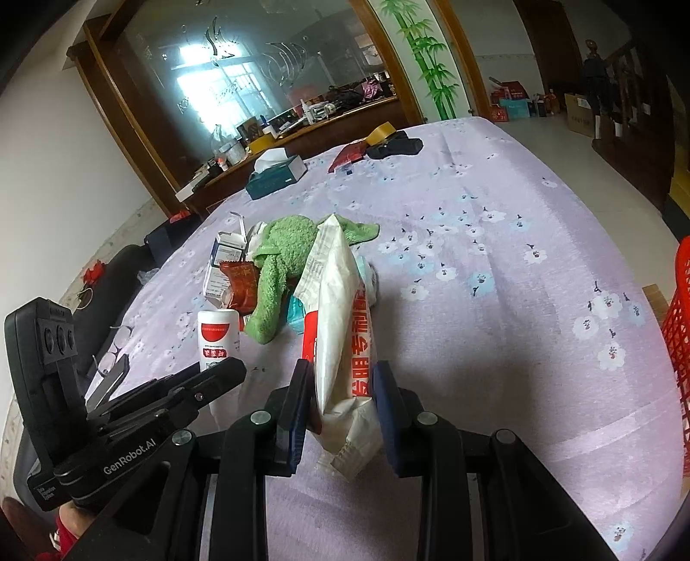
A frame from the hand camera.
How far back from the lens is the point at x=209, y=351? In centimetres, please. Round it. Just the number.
15
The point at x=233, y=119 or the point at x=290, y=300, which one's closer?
point at x=290, y=300
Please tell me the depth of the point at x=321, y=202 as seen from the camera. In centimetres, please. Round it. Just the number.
42
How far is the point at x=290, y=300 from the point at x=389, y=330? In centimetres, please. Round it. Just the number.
9
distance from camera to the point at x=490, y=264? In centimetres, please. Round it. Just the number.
18
